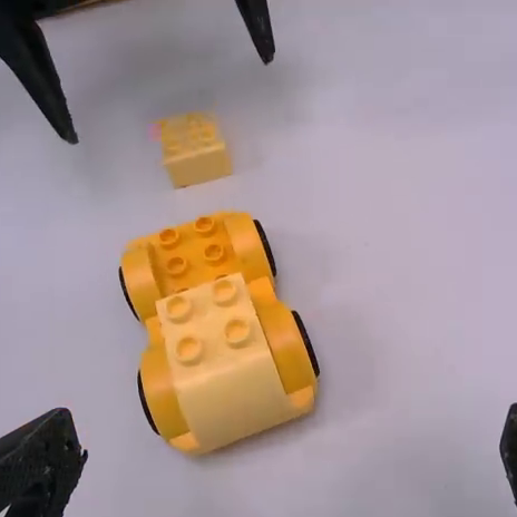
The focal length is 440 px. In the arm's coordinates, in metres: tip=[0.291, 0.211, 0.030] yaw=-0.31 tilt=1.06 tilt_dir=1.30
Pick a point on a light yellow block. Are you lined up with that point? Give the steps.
Light yellow block: at (231, 394)
Going straight down, the gripper lands at: (306, 483)
Offset right in the image ≈ -0.021 m
Offset up in the image ≈ 0.020 m
Image right, in the arm's axes = (cos(yaw), sin(yaw)) = (cos(-0.31), sin(-0.31)) = (0.952, -0.305)
Image up, in the arm's axes = (-sin(yaw), cos(yaw)) = (0.305, 0.952)
Move = offset right × image right + offset up × image up = -0.021 × (0.952, -0.305) + 0.020 × (0.305, 0.952) = (-0.014, 0.025) m
Target = tip + move = (0.291, 0.211) + (-0.014, 0.025) = (0.277, 0.236) m
Length of the move = √((-0.014)² + 0.025²) = 0.029 m
Lined up (within 0.02 m)? 0.029 ≥ 0.02, so no
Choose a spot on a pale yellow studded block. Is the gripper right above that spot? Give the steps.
Pale yellow studded block: at (195, 157)
Going straight down, the gripper lands at: (306, 483)
Offset right in the image ≈ -0.052 m
Offset up in the image ≈ 0.148 m
Image right, in the arm's axes = (cos(yaw), sin(yaw)) = (cos(-0.31), sin(-0.31)) = (0.952, -0.305)
Image up, in the arm's axes = (-sin(yaw), cos(yaw)) = (0.305, 0.952)
Move = offset right × image right + offset up × image up = -0.052 × (0.952, -0.305) + 0.148 × (0.305, 0.952) = (-0.004, 0.157) m
Target = tip + move = (0.291, 0.211) + (-0.004, 0.157) = (0.287, 0.368) m
Length of the move = √((-0.004)² + 0.157²) = 0.157 m
Lined up (within 0.02 m)? 0.157 ≥ 0.02, so no
